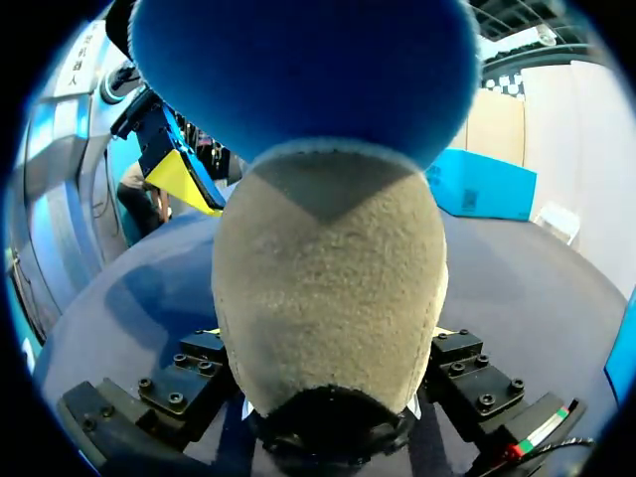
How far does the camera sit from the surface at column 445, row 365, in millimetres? 62 mm
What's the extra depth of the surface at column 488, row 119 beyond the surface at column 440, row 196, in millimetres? 1207 mm
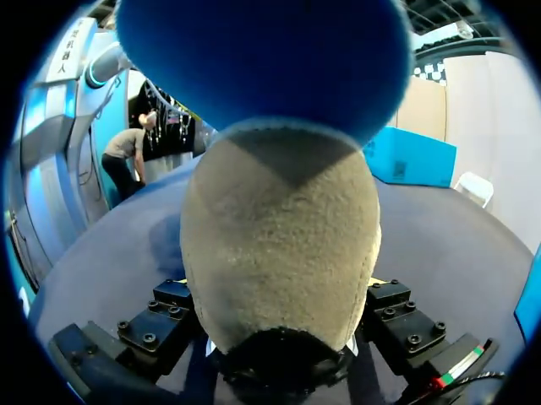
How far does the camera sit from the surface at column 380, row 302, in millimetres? 63 mm
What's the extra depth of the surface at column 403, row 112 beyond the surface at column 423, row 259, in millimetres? 1662 mm
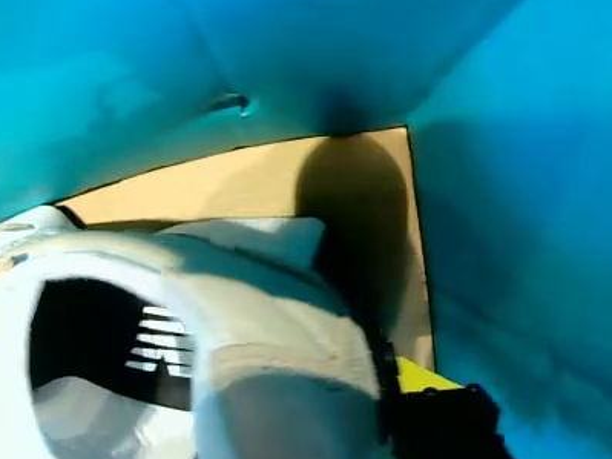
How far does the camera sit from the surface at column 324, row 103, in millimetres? 106 mm
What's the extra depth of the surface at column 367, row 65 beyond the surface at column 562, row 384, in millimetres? 28 mm
